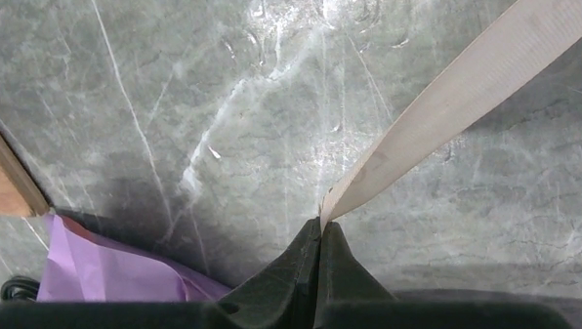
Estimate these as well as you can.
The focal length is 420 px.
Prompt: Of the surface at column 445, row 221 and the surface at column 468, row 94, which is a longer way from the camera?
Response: The surface at column 445, row 221

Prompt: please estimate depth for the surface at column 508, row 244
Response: ~162 mm

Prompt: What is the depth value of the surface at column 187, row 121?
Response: ~219 mm

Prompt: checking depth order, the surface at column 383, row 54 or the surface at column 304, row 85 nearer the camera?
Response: The surface at column 383, row 54

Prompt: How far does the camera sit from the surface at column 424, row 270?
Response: ~192 mm

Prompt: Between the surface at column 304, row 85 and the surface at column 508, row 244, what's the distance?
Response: ~105 mm

